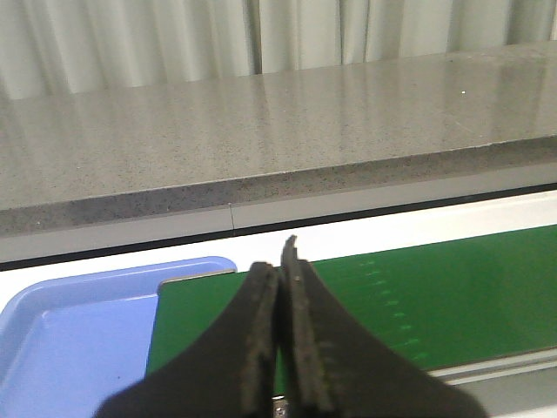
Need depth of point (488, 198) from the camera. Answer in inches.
26.0 inches
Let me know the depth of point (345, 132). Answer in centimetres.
69.8 centimetres
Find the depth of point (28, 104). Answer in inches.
39.6 inches
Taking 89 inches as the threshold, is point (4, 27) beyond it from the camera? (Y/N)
N
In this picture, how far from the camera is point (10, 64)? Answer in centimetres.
101.1 centimetres
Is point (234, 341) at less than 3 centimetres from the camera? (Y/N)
N
